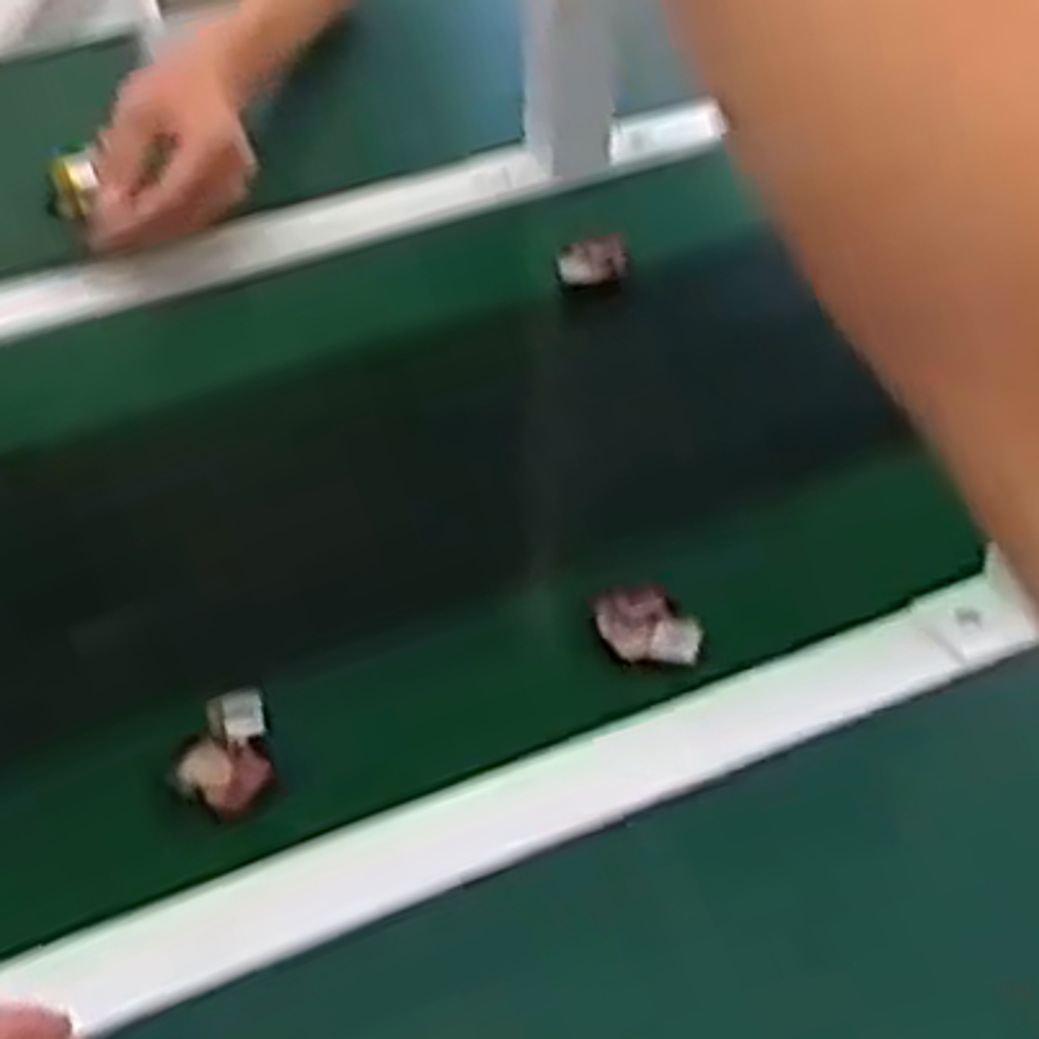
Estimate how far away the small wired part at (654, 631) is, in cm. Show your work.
Edge pixels: (594, 626), (702, 626)
Actual size: about 4.6 cm
Size in pixels = 702 - 594 = 108 px
Focal length: about 1760 px
Distance from the camera = focal length * actual size / size in pixels = 1760 * 4.6 / 108 = 75.0 cm
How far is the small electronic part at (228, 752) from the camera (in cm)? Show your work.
Edge pixels: (228, 691), (228, 819)
Actual size: about 5.1 cm
Size in pixels = 819 - 691 = 128 px
Distance from the camera = focal length * actual size / size in pixels = 1760 * 5.1 / 128 = 70.1 cm
